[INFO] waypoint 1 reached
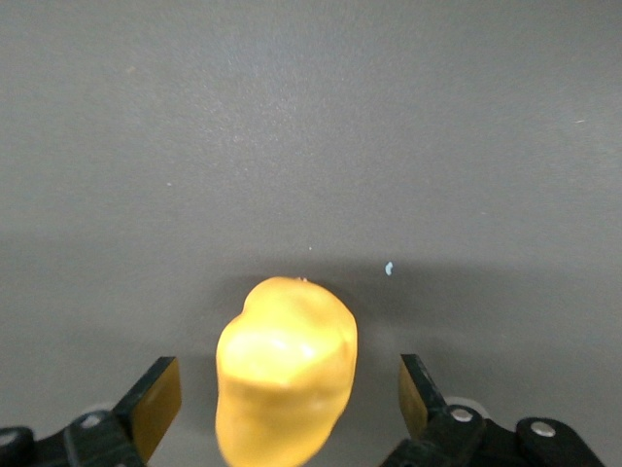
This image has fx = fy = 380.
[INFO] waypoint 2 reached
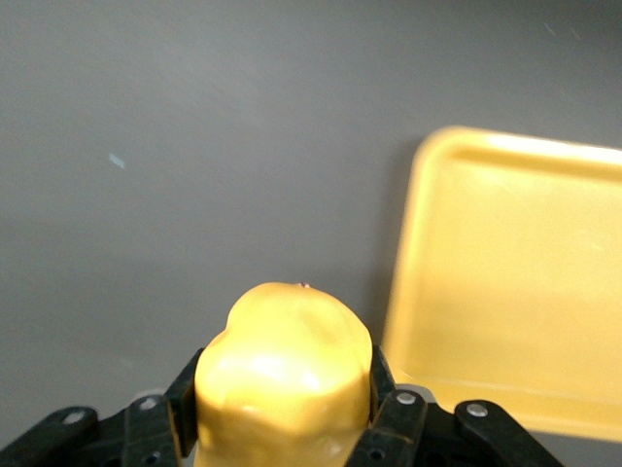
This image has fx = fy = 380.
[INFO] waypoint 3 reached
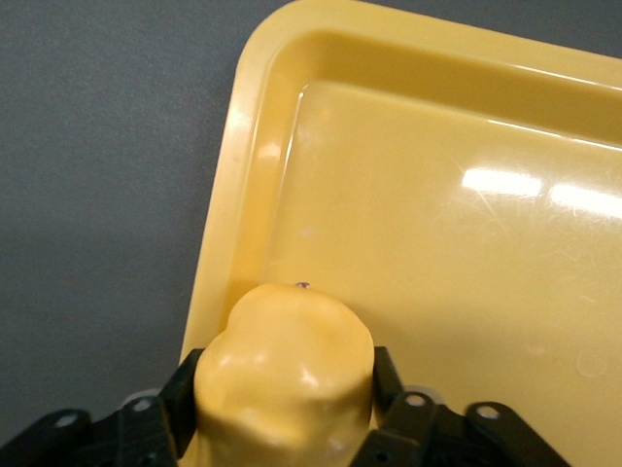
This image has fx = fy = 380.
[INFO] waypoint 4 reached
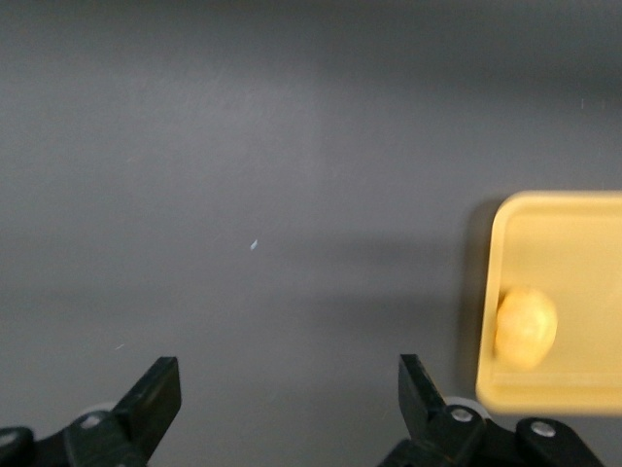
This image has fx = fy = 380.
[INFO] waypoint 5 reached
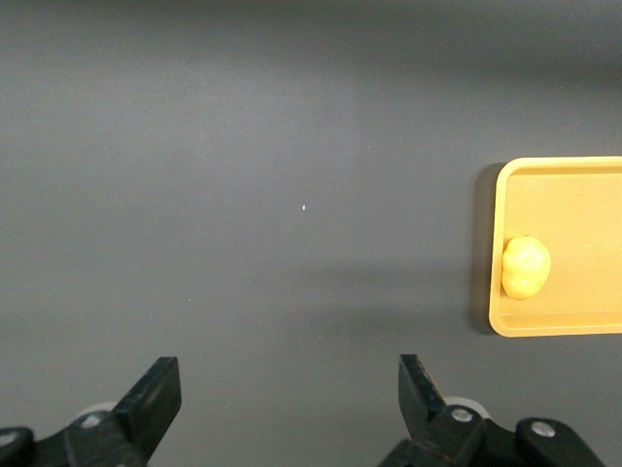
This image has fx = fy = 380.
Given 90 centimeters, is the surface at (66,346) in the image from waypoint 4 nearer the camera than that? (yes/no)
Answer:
yes
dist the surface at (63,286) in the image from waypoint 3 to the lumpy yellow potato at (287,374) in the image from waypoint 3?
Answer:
13.2 centimeters
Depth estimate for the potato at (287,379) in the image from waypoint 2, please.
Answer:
13.1 centimeters
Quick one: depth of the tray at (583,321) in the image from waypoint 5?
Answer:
57.4 centimeters
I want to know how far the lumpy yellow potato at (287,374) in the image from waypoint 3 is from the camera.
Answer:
13.0 centimeters
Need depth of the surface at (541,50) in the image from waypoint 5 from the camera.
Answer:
52.5 centimeters
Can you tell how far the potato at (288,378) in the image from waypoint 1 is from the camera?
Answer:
15.2 centimeters
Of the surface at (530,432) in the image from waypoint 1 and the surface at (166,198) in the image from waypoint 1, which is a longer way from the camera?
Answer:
the surface at (166,198) in the image from waypoint 1
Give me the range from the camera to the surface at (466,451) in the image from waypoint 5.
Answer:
9.1 centimeters
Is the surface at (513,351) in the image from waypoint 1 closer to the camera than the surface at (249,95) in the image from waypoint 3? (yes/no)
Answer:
no
